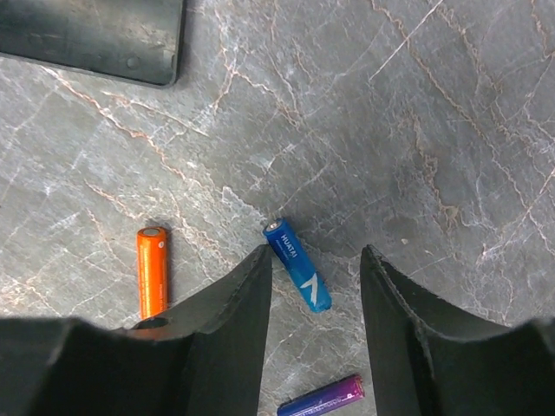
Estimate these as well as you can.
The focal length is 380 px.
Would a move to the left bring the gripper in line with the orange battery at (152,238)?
yes
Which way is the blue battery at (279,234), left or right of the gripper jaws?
left
